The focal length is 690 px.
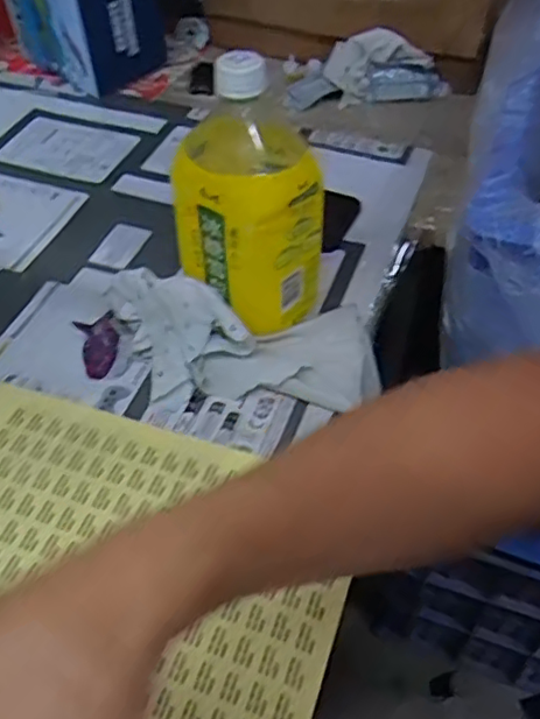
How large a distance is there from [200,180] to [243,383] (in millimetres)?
149

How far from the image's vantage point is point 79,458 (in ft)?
1.529

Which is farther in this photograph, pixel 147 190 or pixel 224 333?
pixel 147 190

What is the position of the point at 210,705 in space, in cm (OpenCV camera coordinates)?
(-3.2, 18.4, 36.6)

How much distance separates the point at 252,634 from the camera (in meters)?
0.388

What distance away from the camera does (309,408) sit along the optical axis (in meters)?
0.499

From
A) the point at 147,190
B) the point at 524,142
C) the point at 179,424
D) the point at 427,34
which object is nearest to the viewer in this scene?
the point at 179,424

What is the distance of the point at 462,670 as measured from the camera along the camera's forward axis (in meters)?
1.085

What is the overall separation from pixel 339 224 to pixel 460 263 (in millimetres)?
122

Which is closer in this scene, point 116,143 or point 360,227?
point 360,227

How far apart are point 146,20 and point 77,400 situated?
500 mm

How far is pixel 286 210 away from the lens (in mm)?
452

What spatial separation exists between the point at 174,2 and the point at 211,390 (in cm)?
60.4

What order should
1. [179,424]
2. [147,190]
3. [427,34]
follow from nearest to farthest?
1. [179,424]
2. [147,190]
3. [427,34]

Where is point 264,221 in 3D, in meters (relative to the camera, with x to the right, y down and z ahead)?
(-0.004, -0.090, 0.450)

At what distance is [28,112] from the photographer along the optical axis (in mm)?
777

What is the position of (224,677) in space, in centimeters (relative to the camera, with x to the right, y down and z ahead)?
(-2.5, 17.3, 37.5)

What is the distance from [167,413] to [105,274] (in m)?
0.165

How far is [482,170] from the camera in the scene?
54.5cm

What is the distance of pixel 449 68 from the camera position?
764mm

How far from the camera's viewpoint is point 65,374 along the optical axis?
52.7 centimetres

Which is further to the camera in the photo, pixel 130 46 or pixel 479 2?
pixel 130 46

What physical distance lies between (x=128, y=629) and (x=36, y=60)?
2.672ft
